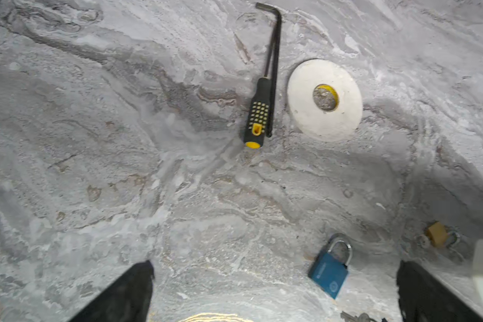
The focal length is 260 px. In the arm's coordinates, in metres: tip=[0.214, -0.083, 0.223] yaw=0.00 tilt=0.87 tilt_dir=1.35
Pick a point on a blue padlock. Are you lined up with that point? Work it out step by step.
Blue padlock: at (329, 272)
Spot straight below the gripper: (227, 257)
Gap right in the image ~ 0.116 m
Gap up in the image ~ -0.016 m
Image right, in the arm's axes = (cos(yaw), sin(yaw)) = (cos(0.00), sin(0.00)) = (1.000, 0.000)
Image up, in the arm's axes = (-sin(yaw), cos(yaw)) = (0.000, 1.000)
Move = gap right * image right + gap up * image up = 0.116 * (1.000, 0.000) + (-0.016) * (0.000, 1.000) = (0.116, -0.016) m
Goal = tip + move = (0.214, -0.083) + (0.116, -0.016) = (0.330, -0.099) m
Length of the move = sqrt(0.116**2 + (-0.016)**2) = 0.117 m
Lined up (within 0.02 m)? 0.117 >= 0.02, so no
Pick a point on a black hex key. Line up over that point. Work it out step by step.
Black hex key: at (272, 58)
Spot straight below the gripper: (227, 257)
Gap right in the image ~ 0.048 m
Gap up in the image ~ 0.250 m
Image right, in the arm's axes = (cos(yaw), sin(yaw)) = (cos(0.00), sin(0.00)) = (1.000, 0.000)
Image up, in the arm's axes = (-sin(yaw), cos(yaw)) = (0.000, 1.000)
Move = gap right * image right + gap up * image up = 0.048 * (1.000, 0.000) + 0.250 * (0.000, 1.000) = (0.048, 0.250) m
Goal = tip + move = (0.214, -0.083) + (0.048, 0.250) = (0.262, 0.167) m
Length of the move = sqrt(0.048**2 + 0.250**2) = 0.255 m
Lined up before the move (within 0.02 m)? 0.255 >= 0.02, so no
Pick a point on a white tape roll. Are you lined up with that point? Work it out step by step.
White tape roll: at (325, 99)
Spot straight below the gripper: (227, 257)
Gap right in the image ~ 0.131 m
Gap up in the image ~ 0.200 m
Image right, in the arm's axes = (cos(yaw), sin(yaw)) = (cos(0.00), sin(0.00)) = (1.000, 0.000)
Image up, in the arm's axes = (-sin(yaw), cos(yaw)) = (0.000, 1.000)
Move = gap right * image right + gap up * image up = 0.131 * (1.000, 0.000) + 0.200 * (0.000, 1.000) = (0.131, 0.200) m
Goal = tip + move = (0.214, -0.083) + (0.131, 0.200) = (0.345, 0.117) m
Length of the move = sqrt(0.131**2 + 0.200**2) = 0.239 m
Lined up (within 0.02 m)? 0.239 >= 0.02, so no
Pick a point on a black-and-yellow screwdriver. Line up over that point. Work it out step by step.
Black-and-yellow screwdriver: at (259, 110)
Spot straight below the gripper: (227, 257)
Gap right in the image ~ 0.027 m
Gap up in the image ~ 0.158 m
Image right, in the arm's axes = (cos(yaw), sin(yaw)) = (cos(0.00), sin(0.00)) = (1.000, 0.000)
Image up, in the arm's axes = (-sin(yaw), cos(yaw)) = (0.000, 1.000)
Move = gap right * image right + gap up * image up = 0.027 * (1.000, 0.000) + 0.158 * (0.000, 1.000) = (0.027, 0.158) m
Goal = tip + move = (0.214, -0.083) + (0.027, 0.158) = (0.241, 0.075) m
Length of the move = sqrt(0.027**2 + 0.158**2) = 0.160 m
Lined up before the move (within 0.02 m)? 0.160 >= 0.02, so no
